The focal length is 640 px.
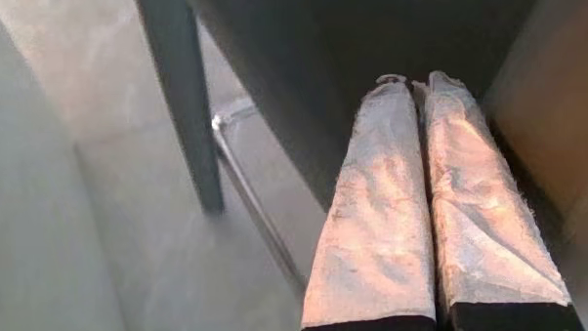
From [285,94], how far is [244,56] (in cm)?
3.0

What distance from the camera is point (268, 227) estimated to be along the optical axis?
0.816 m

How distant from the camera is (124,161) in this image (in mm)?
880

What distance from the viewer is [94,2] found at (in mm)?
1057

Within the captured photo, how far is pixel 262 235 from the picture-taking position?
0.811m

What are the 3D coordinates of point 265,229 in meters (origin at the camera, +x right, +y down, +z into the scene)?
(-0.033, 0.081, 0.815)

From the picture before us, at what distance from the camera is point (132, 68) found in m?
0.974

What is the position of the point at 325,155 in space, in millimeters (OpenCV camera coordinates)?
(12, -4, 225)

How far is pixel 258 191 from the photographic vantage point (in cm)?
84.6

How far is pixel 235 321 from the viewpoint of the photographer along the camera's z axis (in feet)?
2.461

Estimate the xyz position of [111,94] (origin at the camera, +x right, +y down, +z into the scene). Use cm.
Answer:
(-26.0, -10.4, 94.8)

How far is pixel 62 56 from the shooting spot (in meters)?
0.992

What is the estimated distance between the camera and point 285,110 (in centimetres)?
23.8
